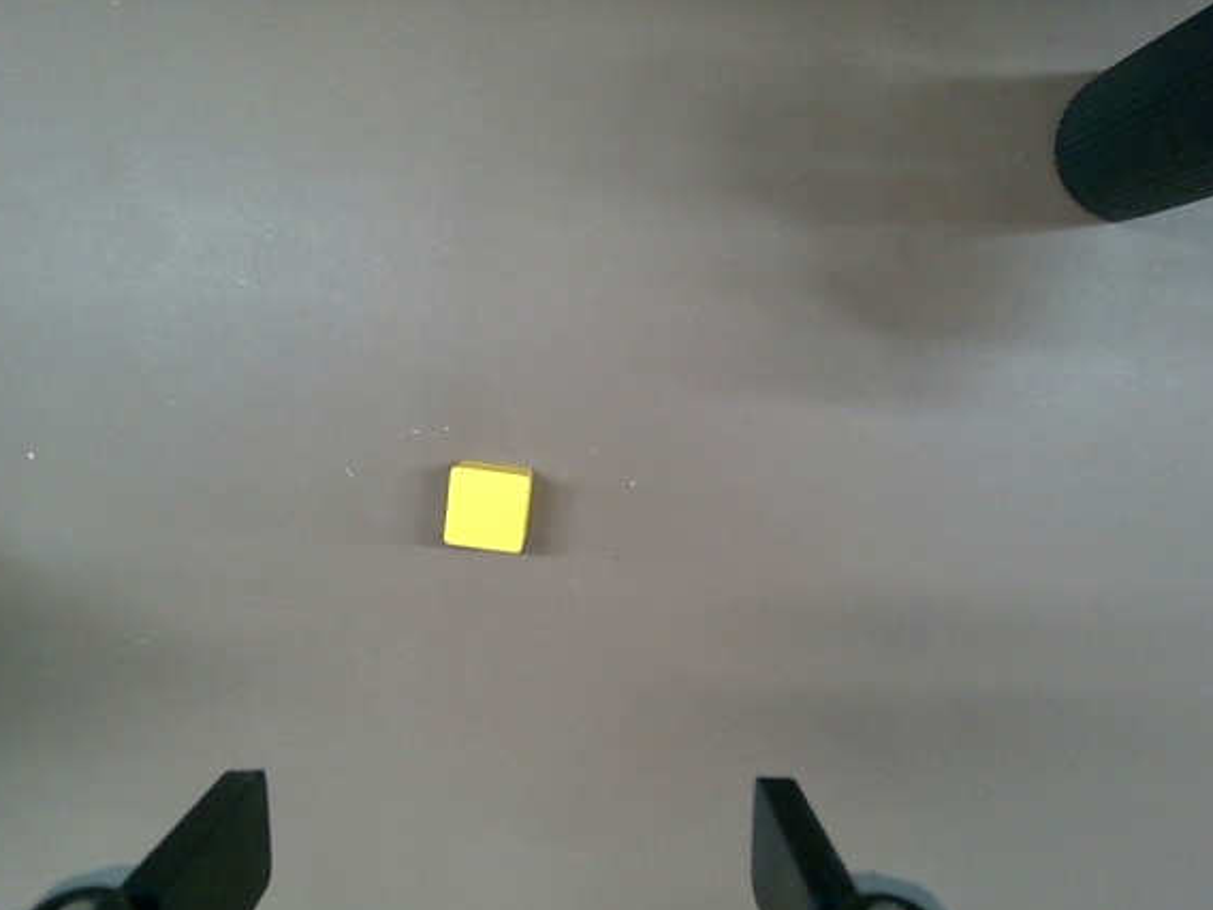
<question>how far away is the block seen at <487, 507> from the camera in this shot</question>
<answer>51.6 centimetres</answer>
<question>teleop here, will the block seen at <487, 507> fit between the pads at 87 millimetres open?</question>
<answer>yes</answer>
